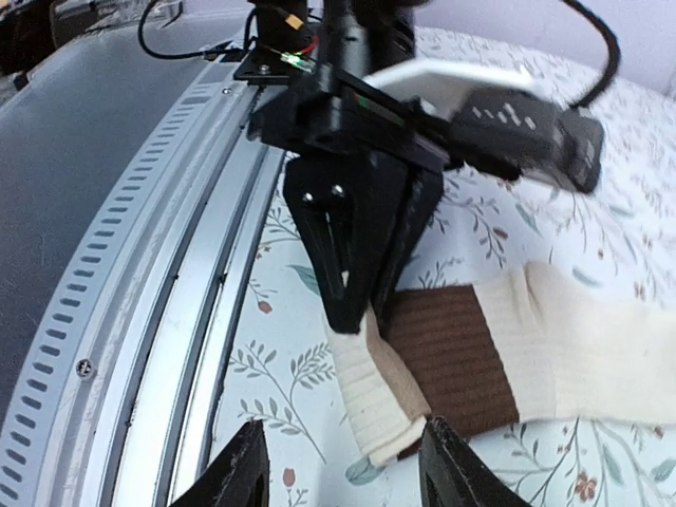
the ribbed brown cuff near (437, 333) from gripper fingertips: 9 centimetres.
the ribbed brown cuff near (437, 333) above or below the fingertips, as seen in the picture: Above.
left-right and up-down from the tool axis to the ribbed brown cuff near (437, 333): 5 centimetres to the right, 2 centimetres down.
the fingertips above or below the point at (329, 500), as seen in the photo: Above.
